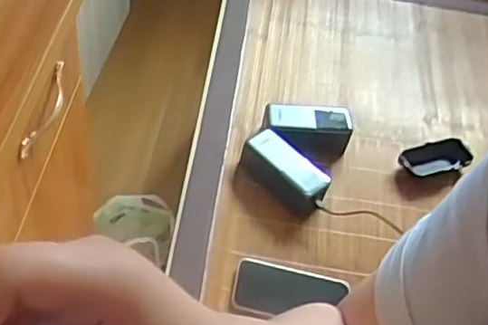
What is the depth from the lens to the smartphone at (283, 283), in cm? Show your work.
Edges: (235, 273), (341, 299)
Physical size parallel to the image plane: about 14.0 cm
Size in pixels = sqrt((341 - 235)^2 + (299 - 273)^2) = 109 px
Focal length: about 600 px
Distance from the camera = focal length * physical size / size in pixels = 600 * 14.0 / 109 = 77.1 cm
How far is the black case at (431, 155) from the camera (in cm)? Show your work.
Edges: (401, 165), (469, 150)
Physical size parallel to the image plane: about 10.5 cm
Size in pixels = sqrt((469 - 401)^2 + (165 - 150)^2) = 70 px
Distance from the camera = focal length * physical size / size in pixels = 600 * 10.5 / 70 = 90.0 cm
